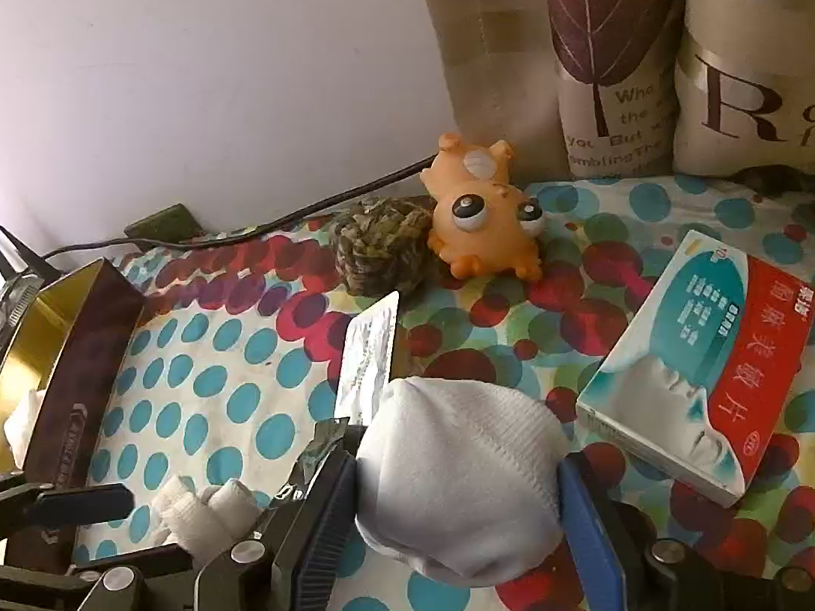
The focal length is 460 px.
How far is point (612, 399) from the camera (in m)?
0.158
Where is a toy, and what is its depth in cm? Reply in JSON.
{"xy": [486, 229], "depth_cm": 19.9}
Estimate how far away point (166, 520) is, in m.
0.159
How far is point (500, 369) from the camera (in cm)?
19.9
